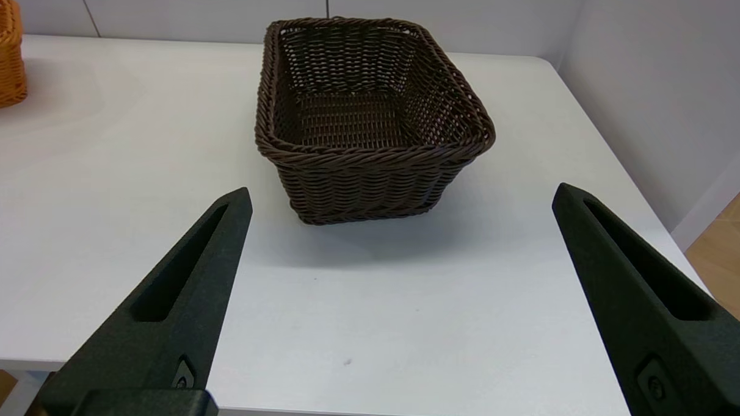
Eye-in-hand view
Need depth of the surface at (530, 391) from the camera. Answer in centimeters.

Close to 25.8 cm.

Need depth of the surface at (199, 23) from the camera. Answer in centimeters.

Close to 67.5 cm.

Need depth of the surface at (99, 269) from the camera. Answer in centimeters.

Close to 32.5 cm.

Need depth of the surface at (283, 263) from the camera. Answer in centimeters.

Close to 33.5 cm.

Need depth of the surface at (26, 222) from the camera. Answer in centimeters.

Close to 36.4 cm.

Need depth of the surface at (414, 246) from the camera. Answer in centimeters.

Close to 35.4 cm.

